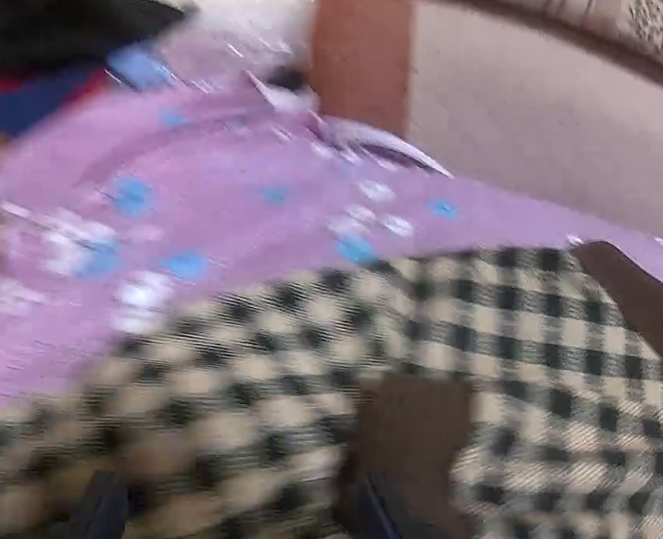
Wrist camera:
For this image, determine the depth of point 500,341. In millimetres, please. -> 257
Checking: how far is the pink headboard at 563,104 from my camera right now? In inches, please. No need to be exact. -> 16
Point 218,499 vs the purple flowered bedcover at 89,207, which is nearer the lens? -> point 218,499
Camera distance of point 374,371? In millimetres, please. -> 236
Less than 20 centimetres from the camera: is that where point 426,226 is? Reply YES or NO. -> NO
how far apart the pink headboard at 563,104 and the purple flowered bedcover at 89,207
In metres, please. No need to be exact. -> 0.43
